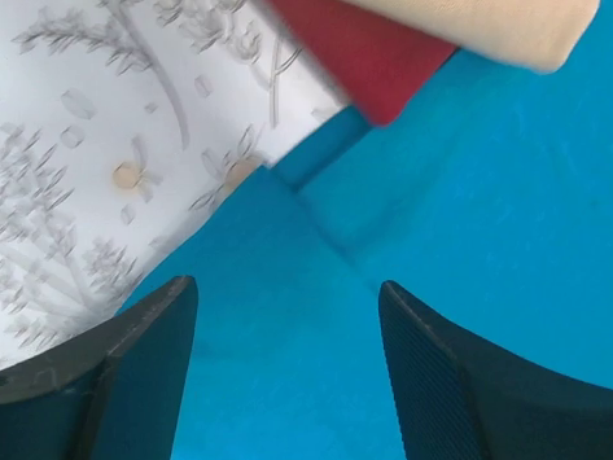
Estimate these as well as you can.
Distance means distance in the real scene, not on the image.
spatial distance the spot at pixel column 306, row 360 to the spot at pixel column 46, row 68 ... 14.5 cm.
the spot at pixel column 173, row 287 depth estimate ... 13.5 cm.
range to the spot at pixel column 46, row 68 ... 16.6 cm.
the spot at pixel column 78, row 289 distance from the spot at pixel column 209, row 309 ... 5.0 cm.
